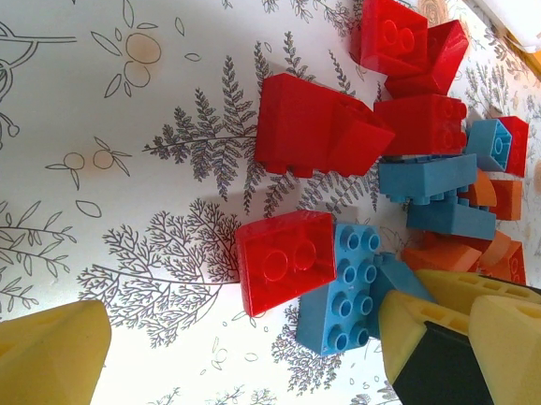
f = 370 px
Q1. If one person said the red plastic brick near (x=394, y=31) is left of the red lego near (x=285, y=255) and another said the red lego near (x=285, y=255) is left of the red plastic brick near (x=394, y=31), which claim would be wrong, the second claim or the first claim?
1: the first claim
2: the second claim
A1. 1: the first claim

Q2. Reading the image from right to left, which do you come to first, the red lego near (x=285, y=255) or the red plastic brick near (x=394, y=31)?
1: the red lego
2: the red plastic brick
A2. 2: the red plastic brick

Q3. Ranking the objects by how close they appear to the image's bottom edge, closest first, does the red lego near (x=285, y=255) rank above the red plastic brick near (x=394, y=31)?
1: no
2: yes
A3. 2: yes

